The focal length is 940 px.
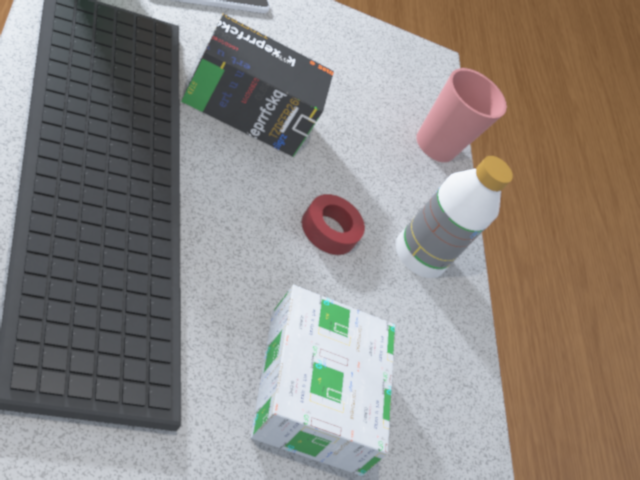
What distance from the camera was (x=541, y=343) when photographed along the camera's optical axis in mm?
1948

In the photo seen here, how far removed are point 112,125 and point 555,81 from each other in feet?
6.672

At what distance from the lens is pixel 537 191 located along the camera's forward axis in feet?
7.435

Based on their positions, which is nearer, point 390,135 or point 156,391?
point 156,391

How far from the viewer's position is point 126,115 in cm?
81.7

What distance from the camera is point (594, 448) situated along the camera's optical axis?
6.023ft

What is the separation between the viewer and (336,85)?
100.8 cm

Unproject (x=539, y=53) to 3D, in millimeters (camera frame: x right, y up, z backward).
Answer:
(627, 533, -2677)

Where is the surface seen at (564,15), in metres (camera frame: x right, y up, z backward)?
(0.755, 0.693, -2.891)

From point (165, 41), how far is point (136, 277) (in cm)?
28.2

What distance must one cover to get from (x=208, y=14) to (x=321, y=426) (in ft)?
1.608

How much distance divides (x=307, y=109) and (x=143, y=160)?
16.3 centimetres

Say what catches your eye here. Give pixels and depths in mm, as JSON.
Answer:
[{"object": "keyboard", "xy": [98, 224], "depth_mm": 734}, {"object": "cup", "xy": [458, 118], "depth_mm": 956}]

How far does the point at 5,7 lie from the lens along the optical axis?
1.820 meters

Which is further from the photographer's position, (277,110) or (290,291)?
(277,110)

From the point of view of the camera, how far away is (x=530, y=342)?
193.4 centimetres

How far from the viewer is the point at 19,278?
2.220 ft

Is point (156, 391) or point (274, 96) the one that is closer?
point (156, 391)
